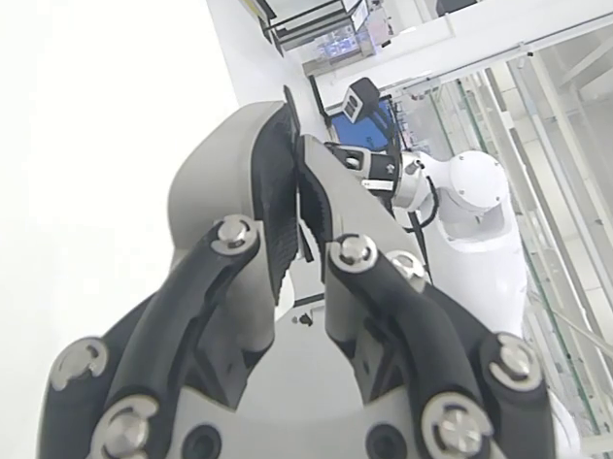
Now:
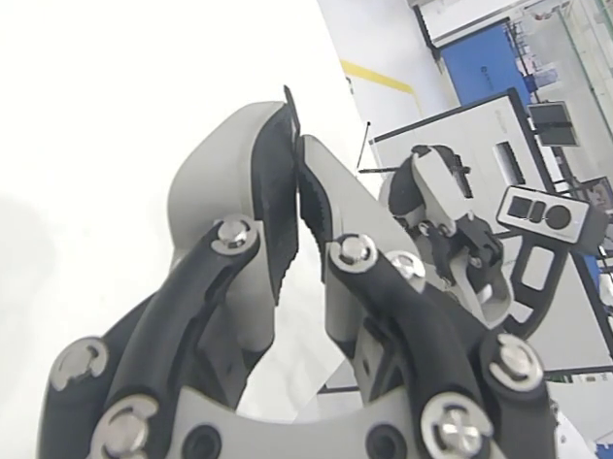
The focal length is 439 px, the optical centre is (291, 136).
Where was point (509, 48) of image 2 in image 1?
[391, 123]
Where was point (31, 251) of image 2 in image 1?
out of view
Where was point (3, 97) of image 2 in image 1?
out of view
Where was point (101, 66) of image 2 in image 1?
out of view
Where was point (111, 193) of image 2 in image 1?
out of view
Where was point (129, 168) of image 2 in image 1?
[10, 137]
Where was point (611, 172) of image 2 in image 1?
hidden
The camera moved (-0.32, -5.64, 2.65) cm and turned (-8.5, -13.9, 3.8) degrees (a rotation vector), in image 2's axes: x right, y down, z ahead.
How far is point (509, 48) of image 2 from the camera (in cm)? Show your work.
Match in image 1: (391, 123)
Lens distortion: small
Corrected for the turn = (391, 123) rotated by (8.5, 13.9, -3.8) degrees = (512, 41)
Parallax in y = 41 - 48 = -7 px, too small to triangulate
Estimated depth ≈ 381.0 cm
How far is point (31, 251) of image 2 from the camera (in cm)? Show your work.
Match in image 1: out of view, so can't triangulate
Estimated depth ≈ 22.4 cm
